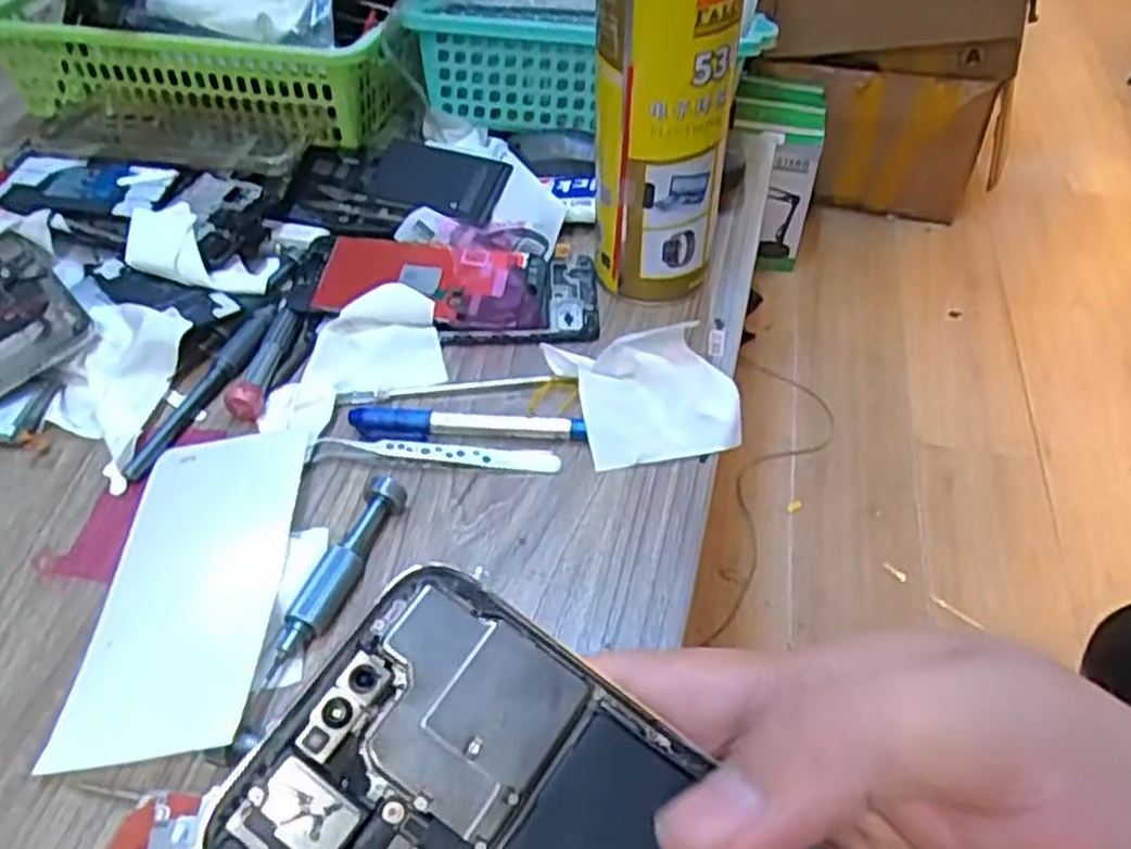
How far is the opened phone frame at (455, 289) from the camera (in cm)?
47.4
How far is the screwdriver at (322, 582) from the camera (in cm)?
35.1
